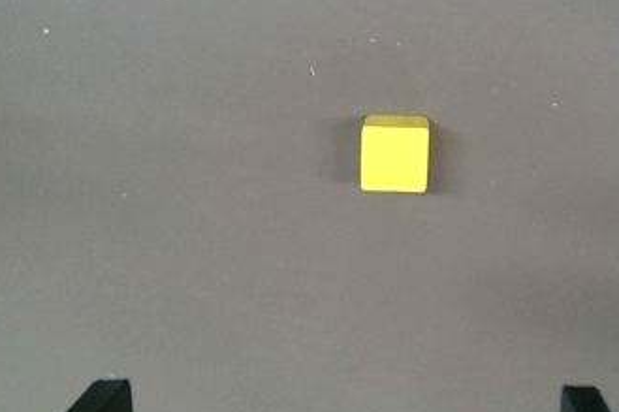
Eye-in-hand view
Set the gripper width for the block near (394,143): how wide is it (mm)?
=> 49 mm.
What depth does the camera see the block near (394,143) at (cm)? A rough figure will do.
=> 54 cm.
